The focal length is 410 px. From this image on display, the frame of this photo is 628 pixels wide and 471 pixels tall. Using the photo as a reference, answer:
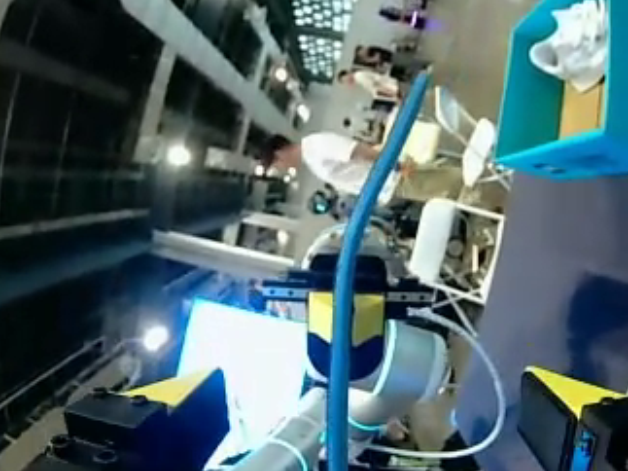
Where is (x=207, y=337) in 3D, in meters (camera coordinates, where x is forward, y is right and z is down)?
(2.017, -0.559, 0.520)

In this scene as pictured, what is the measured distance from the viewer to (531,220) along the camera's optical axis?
0.79m

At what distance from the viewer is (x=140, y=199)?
6522mm

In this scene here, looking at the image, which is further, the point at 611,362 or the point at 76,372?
the point at 76,372

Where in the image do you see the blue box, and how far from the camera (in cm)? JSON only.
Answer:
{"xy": [592, 69], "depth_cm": 51.7}

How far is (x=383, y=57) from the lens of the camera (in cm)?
683.6

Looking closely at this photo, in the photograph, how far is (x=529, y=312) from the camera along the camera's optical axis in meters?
0.73

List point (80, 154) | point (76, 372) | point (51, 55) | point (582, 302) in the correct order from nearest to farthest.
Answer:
point (582, 302)
point (51, 55)
point (80, 154)
point (76, 372)

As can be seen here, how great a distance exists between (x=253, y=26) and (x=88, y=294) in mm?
5868

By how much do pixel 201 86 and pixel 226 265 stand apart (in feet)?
11.01

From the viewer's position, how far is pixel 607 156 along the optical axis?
43.4 cm

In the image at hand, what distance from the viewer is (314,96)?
7.76 metres

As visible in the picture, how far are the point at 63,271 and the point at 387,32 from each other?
22.330 feet

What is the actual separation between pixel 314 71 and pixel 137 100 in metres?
3.60

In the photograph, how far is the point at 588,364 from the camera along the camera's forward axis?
1.618 ft

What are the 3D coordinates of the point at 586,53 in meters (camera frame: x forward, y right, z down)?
(0.493, 0.418, -0.290)

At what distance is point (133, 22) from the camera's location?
503.5cm

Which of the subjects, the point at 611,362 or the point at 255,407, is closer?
the point at 611,362

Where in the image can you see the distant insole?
[341, 351]
